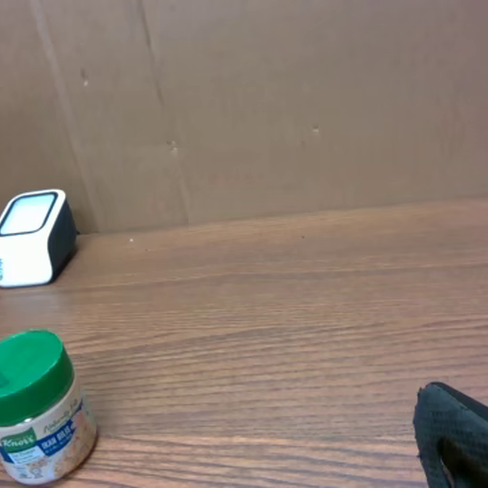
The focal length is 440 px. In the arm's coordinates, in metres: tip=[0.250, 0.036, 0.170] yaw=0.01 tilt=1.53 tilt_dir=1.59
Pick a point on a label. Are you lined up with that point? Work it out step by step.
Label: at (49, 441)
Where the gripper would land if it went straight down: below the image
Gap right in the image ≈ -0.129 m
Gap up in the image ≈ 0.124 m
Image right, in the arm's axes = (cos(yaw), sin(yaw)) = (cos(0.01), sin(0.01)) = (1.000, 0.010)
Image up, in the arm's axes = (-sin(yaw), cos(yaw)) = (-0.010, 1.000)
Move = gap right * image right + gap up * image up = -0.129 * (1.000, 0.010) + 0.124 * (-0.010, 1.000) = (-0.130, 0.123) m
Target = tip + move = (0.250, 0.036) + (-0.130, 0.123) = (0.120, 0.159) m
Length of the move = sqrt((-0.130)^2 + 0.123^2) = 0.179 m
Lined up (within 0.02 m)? 0.179 >= 0.02, so no
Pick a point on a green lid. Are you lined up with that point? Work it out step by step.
Green lid: at (16, 376)
Where the gripper would land if it went straight down: below the image
Gap right in the image ≈ -0.141 m
Gap up in the image ≈ 0.138 m
Image right, in the arm's axes = (cos(yaw), sin(yaw)) = (cos(0.01), sin(0.01)) = (1.000, 0.010)
Image up, in the arm's axes = (-sin(yaw), cos(yaw)) = (-0.010, 1.000)
Move = gap right * image right + gap up * image up = -0.141 * (1.000, 0.010) + 0.138 * (-0.010, 1.000) = (-0.142, 0.137) m
Target = tip + move = (0.250, 0.036) + (-0.142, 0.137) = (0.108, 0.173) m
Length of the move = sqrt((-0.142)^2 + 0.137^2) = 0.197 m
Lined up (within 0.02 m)? 0.197 >= 0.02, so no
